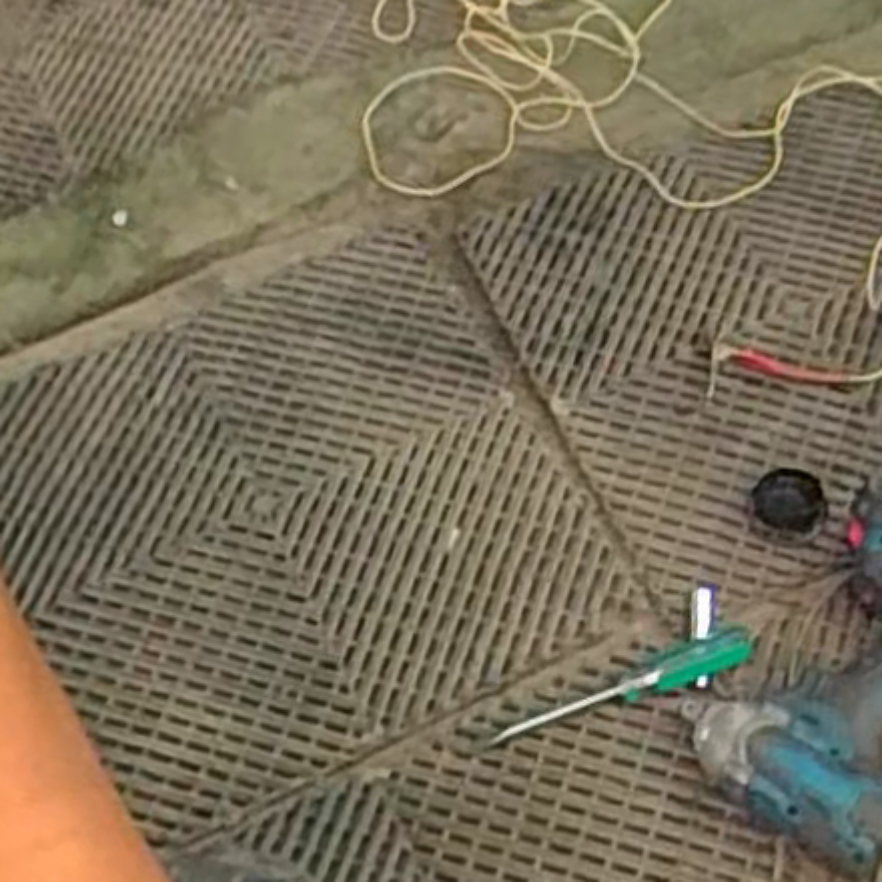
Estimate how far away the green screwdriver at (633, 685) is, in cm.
88.8
